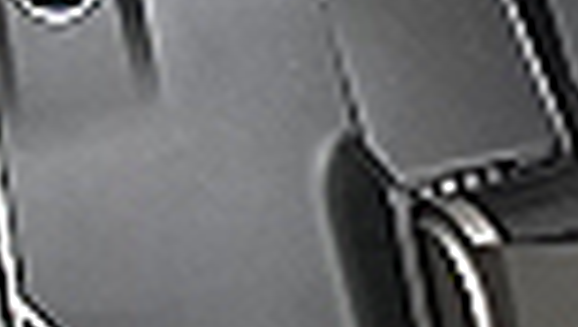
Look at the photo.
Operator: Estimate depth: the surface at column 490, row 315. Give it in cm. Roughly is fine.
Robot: 38
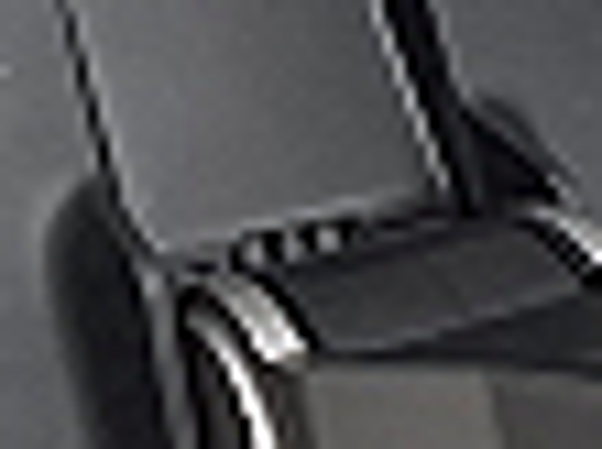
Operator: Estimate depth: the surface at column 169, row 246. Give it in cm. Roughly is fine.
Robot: 47
